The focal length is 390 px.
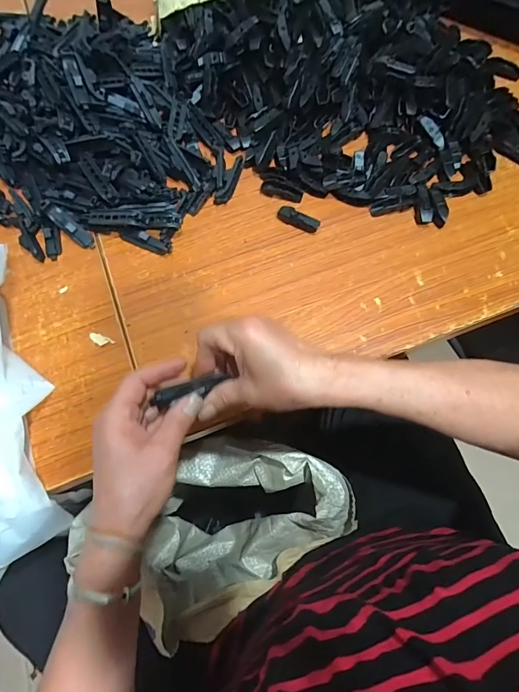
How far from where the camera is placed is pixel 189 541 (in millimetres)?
562

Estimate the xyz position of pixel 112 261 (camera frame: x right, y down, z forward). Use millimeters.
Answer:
(-175, -102, 467)

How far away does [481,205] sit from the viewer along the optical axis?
48.2 cm

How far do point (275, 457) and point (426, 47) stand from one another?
57.3 cm

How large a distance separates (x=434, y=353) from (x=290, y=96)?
731 millimetres

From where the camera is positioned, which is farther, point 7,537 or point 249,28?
point 249,28

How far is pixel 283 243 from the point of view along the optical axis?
1.557ft

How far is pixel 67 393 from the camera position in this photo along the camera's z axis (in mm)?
417

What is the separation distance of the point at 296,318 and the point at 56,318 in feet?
0.90

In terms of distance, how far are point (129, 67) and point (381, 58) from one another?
321mm

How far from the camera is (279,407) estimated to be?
31.2 centimetres

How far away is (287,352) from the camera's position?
312mm

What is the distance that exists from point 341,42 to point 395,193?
8.27 inches

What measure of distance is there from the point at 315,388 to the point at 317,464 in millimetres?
178

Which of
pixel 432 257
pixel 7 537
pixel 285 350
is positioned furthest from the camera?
pixel 432 257

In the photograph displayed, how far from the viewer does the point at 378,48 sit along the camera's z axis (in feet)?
1.70

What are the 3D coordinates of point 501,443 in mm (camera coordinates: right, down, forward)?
(188, 76, 303)

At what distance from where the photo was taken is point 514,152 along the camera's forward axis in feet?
1.63

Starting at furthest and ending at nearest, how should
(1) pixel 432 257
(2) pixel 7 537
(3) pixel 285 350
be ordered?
(1) pixel 432 257 → (2) pixel 7 537 → (3) pixel 285 350

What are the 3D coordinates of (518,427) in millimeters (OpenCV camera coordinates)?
(195, 61, 295)

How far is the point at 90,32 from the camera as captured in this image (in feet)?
1.61

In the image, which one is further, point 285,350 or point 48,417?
point 48,417

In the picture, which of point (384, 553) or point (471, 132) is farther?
point (471, 132)
